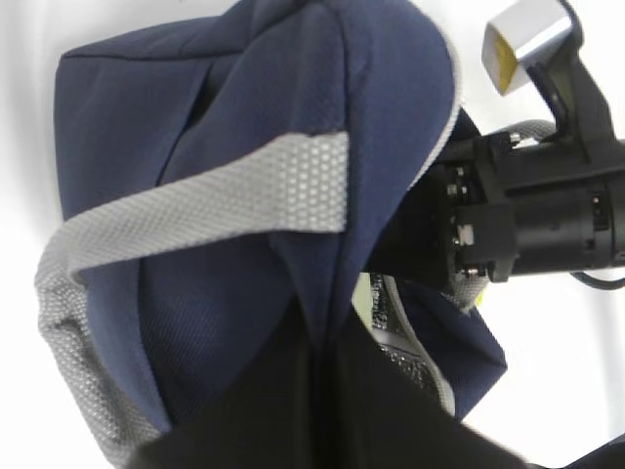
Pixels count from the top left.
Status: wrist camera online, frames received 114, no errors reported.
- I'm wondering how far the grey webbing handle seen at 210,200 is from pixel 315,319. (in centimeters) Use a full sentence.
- The direct distance between pixel 315,319 and the grey webbing handle seen at 210,200 works out to 4 centimeters.
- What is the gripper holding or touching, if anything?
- A dark, blurry shape near the camera overlaps the navy fabric, but it isn't clear whether the gripper is touching or holding it.
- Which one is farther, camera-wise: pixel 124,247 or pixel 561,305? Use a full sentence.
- Checking pixel 124,247 against pixel 561,305, the farther from the camera turns out to be pixel 561,305.
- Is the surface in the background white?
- Yes, the background surface is white.
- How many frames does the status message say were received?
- The status message says 114 frames were received.
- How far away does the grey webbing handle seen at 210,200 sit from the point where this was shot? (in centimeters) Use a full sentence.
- Seen from the camera, the grey webbing handle seen at 210,200 lies at a depth of 11 centimeters.
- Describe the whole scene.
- A navy blue fabric bag or soft bin with grey woven straps fills much of the view, against a white surface. A black mechanical device with a silver and yellow piece on it reaches in from the right. A dark, blurry shape sits close to the camera at the bottom.
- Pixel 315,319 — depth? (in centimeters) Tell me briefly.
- The z-distance from the camera to pixel 315,319 is 10 centimeters.
